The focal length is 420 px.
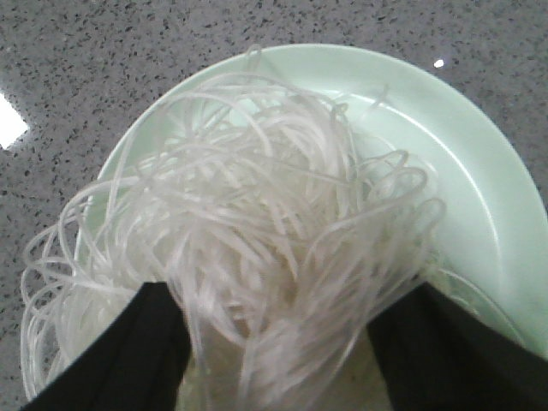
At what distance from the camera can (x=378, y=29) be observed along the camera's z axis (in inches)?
8.15

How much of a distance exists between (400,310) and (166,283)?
56 millimetres

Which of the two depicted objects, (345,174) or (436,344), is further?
(345,174)

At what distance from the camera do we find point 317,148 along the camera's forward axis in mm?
145

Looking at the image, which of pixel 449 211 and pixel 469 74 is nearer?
pixel 449 211

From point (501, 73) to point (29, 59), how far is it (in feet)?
0.750

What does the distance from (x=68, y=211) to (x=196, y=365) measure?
0.113 metres

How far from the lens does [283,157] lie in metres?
0.141

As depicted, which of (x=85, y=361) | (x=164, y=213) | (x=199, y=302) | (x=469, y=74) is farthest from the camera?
(x=469, y=74)

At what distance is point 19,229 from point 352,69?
16.4 centimetres

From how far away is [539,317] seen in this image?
15.2cm

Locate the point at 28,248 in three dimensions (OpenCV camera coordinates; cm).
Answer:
(-10.6, 2.3, 18.6)

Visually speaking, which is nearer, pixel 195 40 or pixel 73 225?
pixel 73 225

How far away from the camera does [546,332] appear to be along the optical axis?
150mm

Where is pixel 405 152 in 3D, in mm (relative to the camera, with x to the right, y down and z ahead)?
(58, -18, 182)

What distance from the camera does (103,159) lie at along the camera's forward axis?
196mm

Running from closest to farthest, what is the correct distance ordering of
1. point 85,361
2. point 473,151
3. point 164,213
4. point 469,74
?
point 85,361
point 164,213
point 473,151
point 469,74

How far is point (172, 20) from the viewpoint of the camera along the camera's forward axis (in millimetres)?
215

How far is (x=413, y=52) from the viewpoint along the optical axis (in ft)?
0.666

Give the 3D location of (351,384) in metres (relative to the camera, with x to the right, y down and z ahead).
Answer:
(0.021, 0.049, 0.109)

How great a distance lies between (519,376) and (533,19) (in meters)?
0.199

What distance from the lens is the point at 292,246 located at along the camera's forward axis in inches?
4.32

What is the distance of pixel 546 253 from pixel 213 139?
0.131 m
